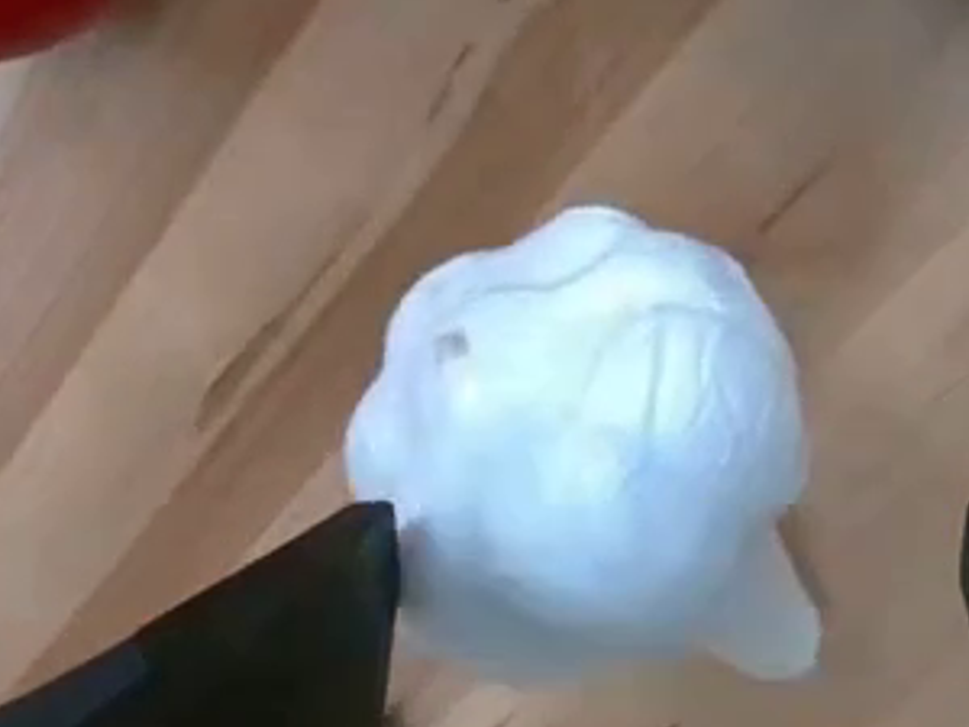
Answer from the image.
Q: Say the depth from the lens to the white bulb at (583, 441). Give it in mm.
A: 107 mm, roughly.
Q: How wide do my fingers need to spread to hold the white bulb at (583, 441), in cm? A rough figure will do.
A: My estimate is 5 cm.
